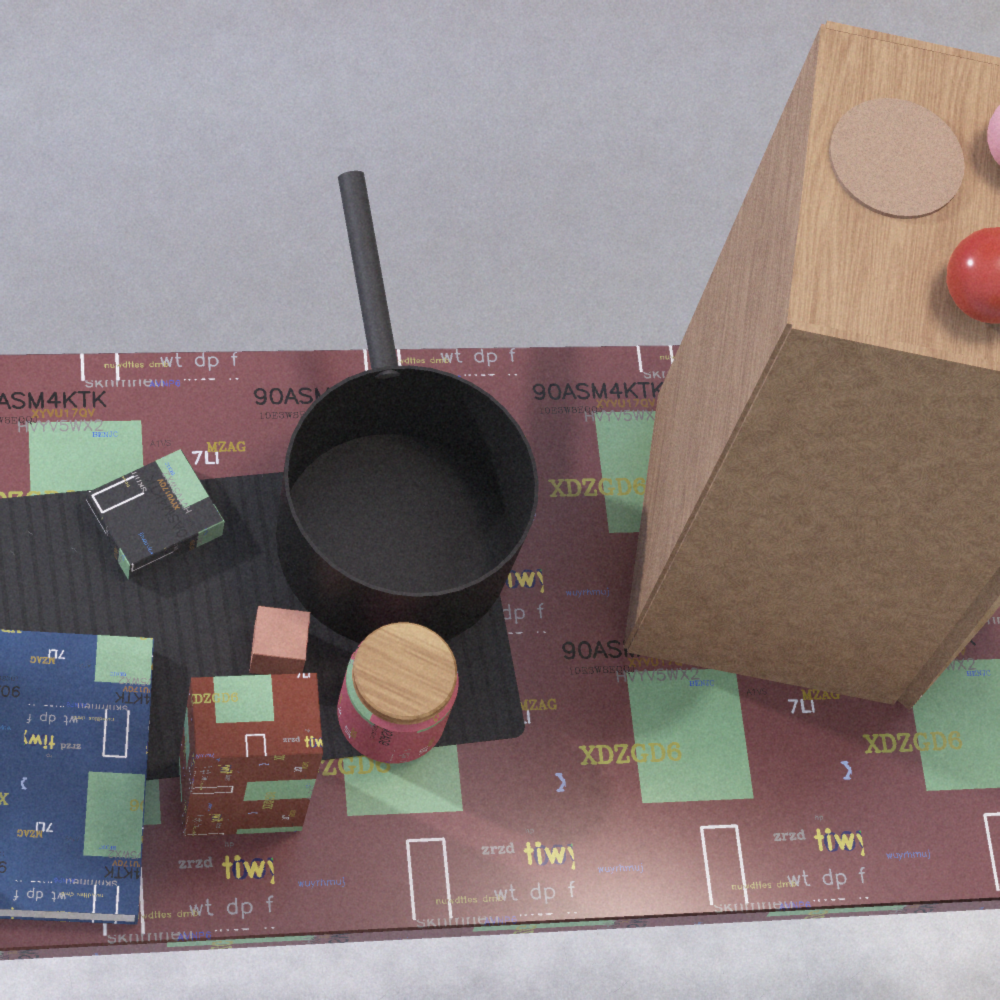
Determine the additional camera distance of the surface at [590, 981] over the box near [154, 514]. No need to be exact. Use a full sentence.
The surface at [590, 981] sits deeper in the scene than the box near [154, 514], by 0.8 m.
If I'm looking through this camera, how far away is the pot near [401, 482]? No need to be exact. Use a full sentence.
The range from the camera to the pot near [401, 482] is 2.3 m.
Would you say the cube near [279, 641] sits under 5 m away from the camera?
Yes
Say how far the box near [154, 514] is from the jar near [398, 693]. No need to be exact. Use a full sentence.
Between the box near [154, 514] and the jar near [398, 693], the distance is 0.3 m.
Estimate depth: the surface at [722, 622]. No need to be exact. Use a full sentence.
The depth of the surface at [722, 622] is 2.2 m.
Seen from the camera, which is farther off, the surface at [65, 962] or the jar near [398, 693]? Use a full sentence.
As for the surface at [65, 962] and the jar near [398, 693], the farther away is the surface at [65, 962].
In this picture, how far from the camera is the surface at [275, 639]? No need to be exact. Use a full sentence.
The range from the camera to the surface at [275, 639] is 2.2 m.
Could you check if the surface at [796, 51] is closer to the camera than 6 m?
Yes
